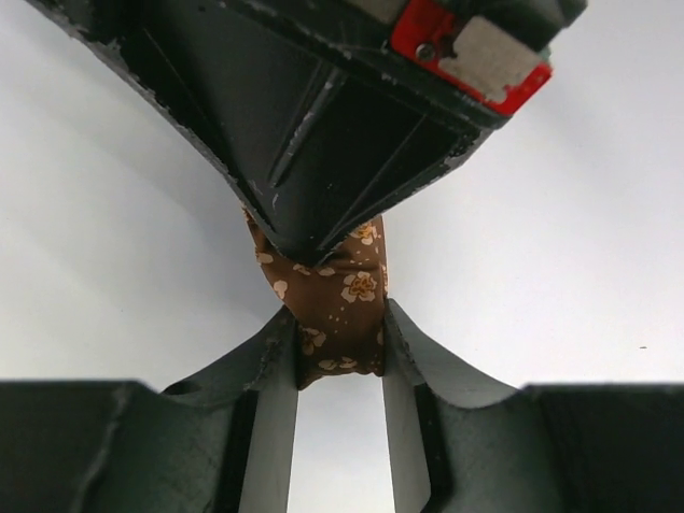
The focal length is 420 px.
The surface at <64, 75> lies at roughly 129 millimeters from the camera.
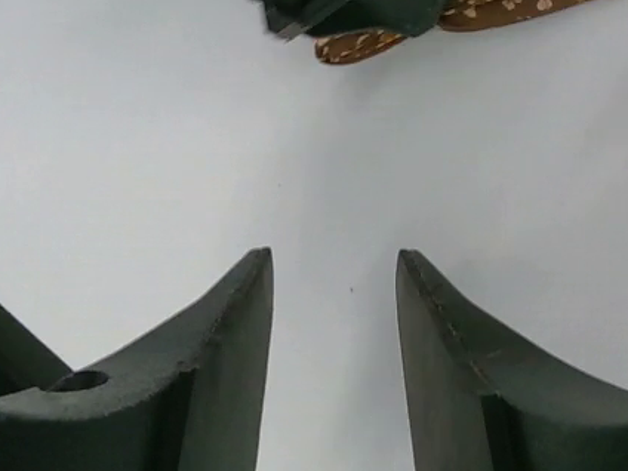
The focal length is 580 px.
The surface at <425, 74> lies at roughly 268 millimeters from the camera.
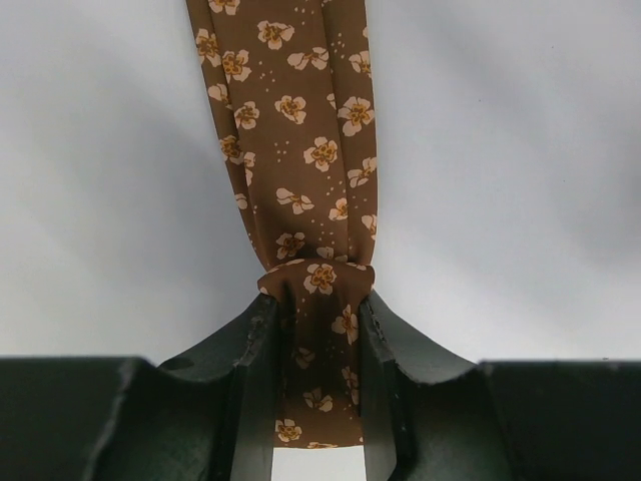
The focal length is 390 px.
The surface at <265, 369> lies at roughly 85 millimeters from the camera.
